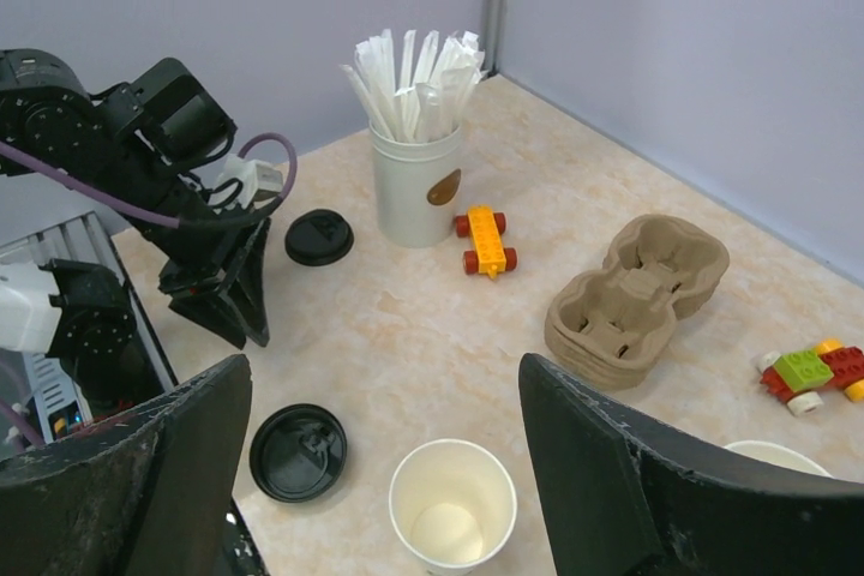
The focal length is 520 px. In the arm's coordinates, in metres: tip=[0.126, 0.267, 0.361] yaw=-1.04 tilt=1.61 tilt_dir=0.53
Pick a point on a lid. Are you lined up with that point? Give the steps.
Lid: at (298, 449)
Spot straight below the gripper: below the picture
Offset right in the picture ≈ -0.100 m
Offset up in the picture ≈ 0.138 m
Picture right, in the arm's axes = (cos(yaw), sin(yaw)) = (cos(-1.04), sin(-1.04)) = (0.506, -0.862)
Picture up, in the arm's axes = (-sin(yaw), cos(yaw)) = (0.862, 0.506)
Move = offset right × picture right + offset up × picture up = -0.100 × (0.506, -0.862) + 0.138 × (0.862, 0.506) = (0.068, 0.156) m
New position = tip + move = (0.126, 0.267) + (0.068, 0.156) = (0.194, 0.423) m
Length of the move = √(0.068² + 0.156²) = 0.170 m
Lined up (within 0.02 m)? 0.170 ≥ 0.02, so no
